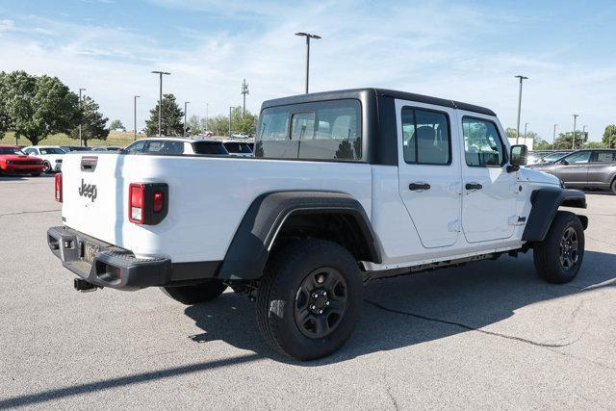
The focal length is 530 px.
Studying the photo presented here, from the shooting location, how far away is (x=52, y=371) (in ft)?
11.2

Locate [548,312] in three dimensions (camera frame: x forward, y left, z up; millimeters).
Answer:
(4906, -2220, -987)

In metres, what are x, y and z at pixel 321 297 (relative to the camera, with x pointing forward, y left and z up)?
(3.74, -0.10, -0.65)

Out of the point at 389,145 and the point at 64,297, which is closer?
the point at 389,145

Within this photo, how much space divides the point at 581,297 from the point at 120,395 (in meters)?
4.56

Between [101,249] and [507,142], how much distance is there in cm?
412

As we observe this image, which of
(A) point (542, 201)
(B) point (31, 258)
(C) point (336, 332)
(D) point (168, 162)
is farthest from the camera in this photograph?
(B) point (31, 258)

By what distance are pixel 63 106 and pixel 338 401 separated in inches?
2285

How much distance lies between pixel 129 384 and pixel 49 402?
445mm

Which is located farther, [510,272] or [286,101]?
[510,272]

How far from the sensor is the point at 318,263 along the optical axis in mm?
3605

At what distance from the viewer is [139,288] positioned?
3109 mm

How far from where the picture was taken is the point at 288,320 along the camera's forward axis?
3.50m

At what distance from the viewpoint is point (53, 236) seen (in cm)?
407

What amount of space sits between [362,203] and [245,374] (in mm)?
1471

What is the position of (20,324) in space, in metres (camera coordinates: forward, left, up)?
(4.25, 2.30, -0.96)

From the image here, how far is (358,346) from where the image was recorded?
4004mm

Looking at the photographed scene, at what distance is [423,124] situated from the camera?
15.0 feet

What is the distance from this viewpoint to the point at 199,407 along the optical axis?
2.99m

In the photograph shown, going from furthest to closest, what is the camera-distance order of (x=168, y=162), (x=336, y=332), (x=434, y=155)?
(x=434, y=155)
(x=336, y=332)
(x=168, y=162)

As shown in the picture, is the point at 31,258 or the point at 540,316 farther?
the point at 31,258

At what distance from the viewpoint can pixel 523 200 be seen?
5598mm

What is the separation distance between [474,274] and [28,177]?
23.0 meters
